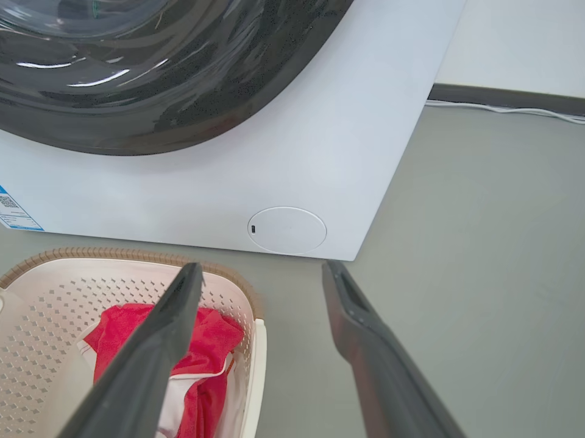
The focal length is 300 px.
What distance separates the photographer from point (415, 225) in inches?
21.89

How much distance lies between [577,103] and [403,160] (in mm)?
600

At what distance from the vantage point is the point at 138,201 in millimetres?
400

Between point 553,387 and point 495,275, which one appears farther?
point 495,275

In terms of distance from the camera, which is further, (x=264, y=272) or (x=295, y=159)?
(x=264, y=272)

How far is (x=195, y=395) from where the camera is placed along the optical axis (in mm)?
255

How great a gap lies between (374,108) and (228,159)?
15.8 centimetres

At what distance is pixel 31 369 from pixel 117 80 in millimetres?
334

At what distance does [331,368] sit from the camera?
38.0 cm

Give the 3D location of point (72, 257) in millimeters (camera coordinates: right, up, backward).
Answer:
(-245, -42, -308)

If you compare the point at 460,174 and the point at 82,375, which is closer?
the point at 82,375

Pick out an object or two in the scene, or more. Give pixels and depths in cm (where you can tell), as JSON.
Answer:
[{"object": "white cable", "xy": [537, 112]}, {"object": "basket", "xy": [50, 340], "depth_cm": 32.7}]

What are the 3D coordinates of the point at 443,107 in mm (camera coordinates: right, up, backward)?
(387, 285, -845)

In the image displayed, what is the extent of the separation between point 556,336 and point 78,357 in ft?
2.13

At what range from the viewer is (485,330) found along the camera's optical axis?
0.43 meters

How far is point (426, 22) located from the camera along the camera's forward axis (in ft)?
0.81

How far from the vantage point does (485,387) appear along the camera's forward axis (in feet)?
1.23

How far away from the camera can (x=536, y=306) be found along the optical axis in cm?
45.9
